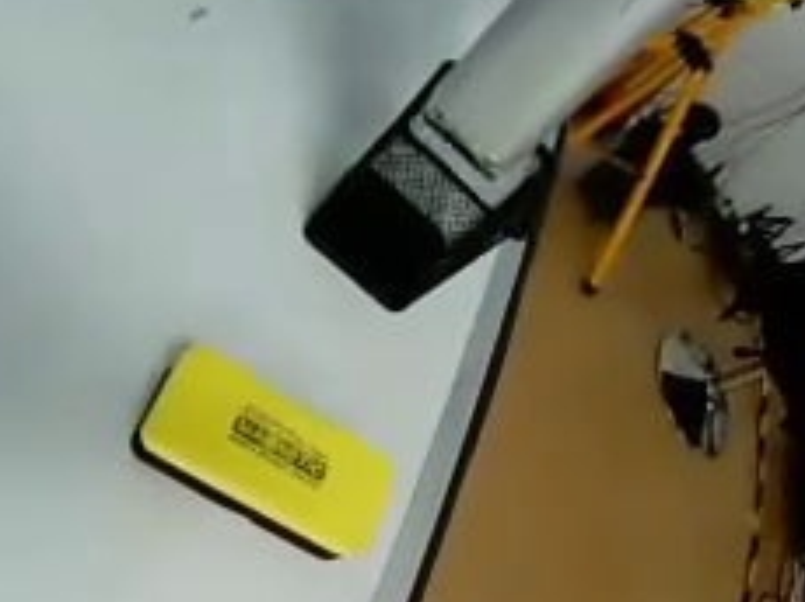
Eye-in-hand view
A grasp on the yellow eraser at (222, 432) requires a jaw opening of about 5.0 cm.
